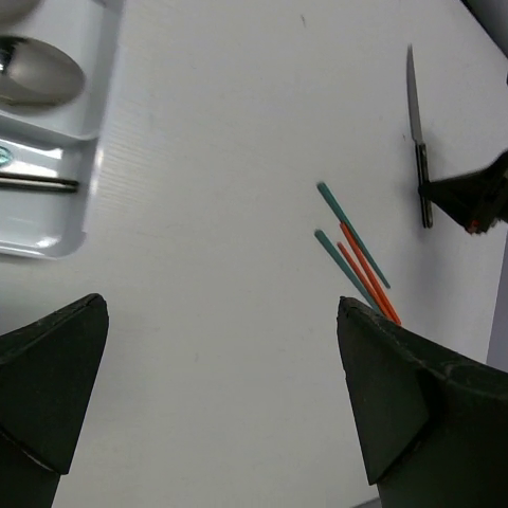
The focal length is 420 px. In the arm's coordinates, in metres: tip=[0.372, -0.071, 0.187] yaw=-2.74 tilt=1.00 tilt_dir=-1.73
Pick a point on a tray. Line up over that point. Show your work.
Tray: at (62, 242)
Spot straight below the gripper: (67, 264)
Gap right in the image ≈ -0.005 m
Gap up in the image ≈ 0.016 m
Image right, in the arm's axes = (cos(yaw), sin(yaw)) = (cos(-2.74), sin(-2.74)) = (-0.920, -0.391)
Image up, in the arm's axes = (-sin(yaw), cos(yaw)) = (0.391, -0.920)
Move = gap right × image right + gap up × image up = -0.005 × (-0.920, -0.391) + 0.016 × (0.391, -0.920) = (0.011, -0.013) m
Target = tip + move = (0.372, -0.071) + (0.011, -0.013) = (0.383, -0.084) m
Length of the move = √(0.011² + (-0.013)²) = 0.017 m
Lined up to begin with (within 0.02 m)? 0.017 < 0.02, so yes
